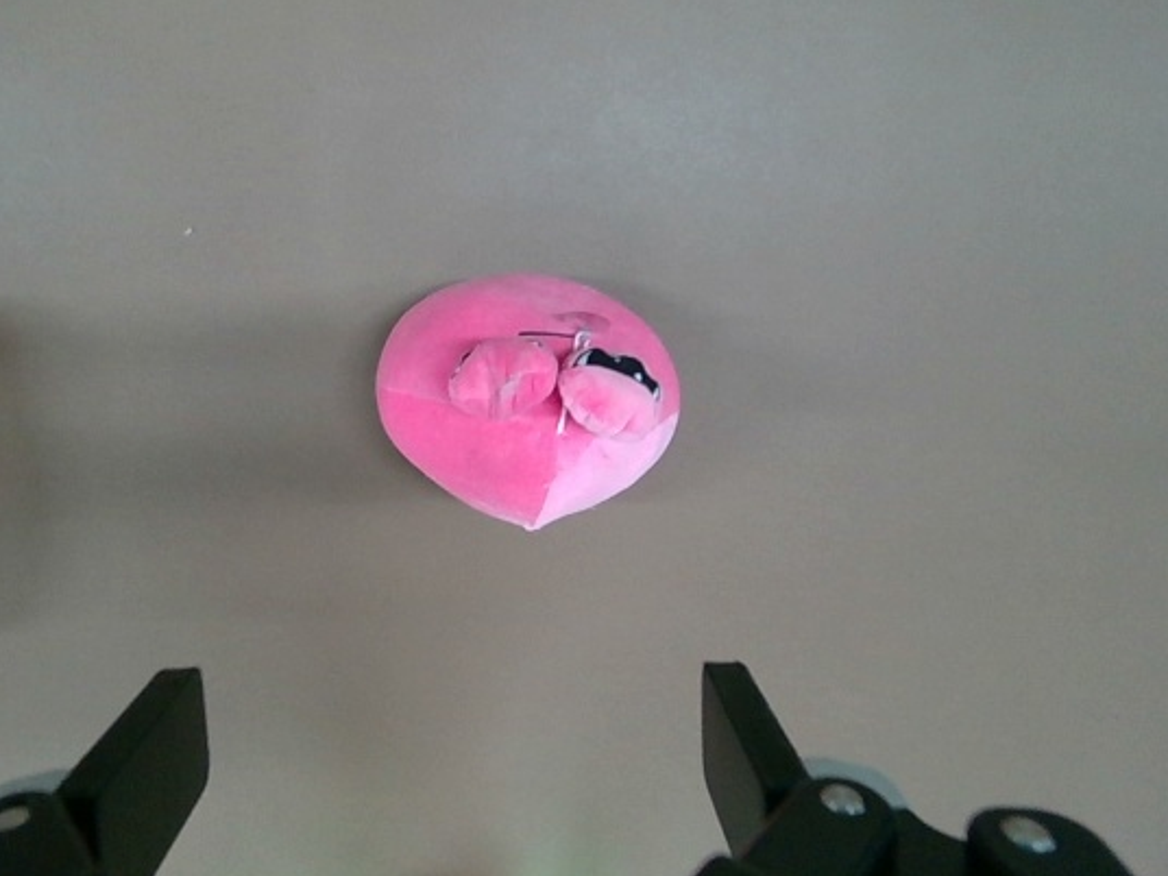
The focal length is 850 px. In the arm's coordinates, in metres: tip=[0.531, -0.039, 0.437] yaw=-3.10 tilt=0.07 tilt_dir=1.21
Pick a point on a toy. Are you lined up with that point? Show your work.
Toy: pixel (528, 391)
Spot straight below the gripper: (498, 393)
Error right in the picture ≈ 0.015 m
Error up in the picture ≈ 0.000 m
Picture right, in the arm's axes = (cos(yaw), sin(yaw)) = (cos(-3.10), sin(-3.10)) = (-0.999, -0.042)
Picture up, in the arm's axes = (-sin(yaw), cos(yaw)) = (0.042, -0.999)
Move = error right * picture right + error up * picture up = 0.015 * (-0.999, -0.042) + 0.000 * (0.042, -0.999) = (-0.015, -0.001) m
Goal = tip + move = (0.531, -0.039) + (-0.015, -0.001) = (0.516, -0.040) m
Length of the move = sqrt((-0.015)^2 + (-0.001)^2) = 0.015 m
Lined up (within 0.02 m)? 0.015 < 0.02, so yes
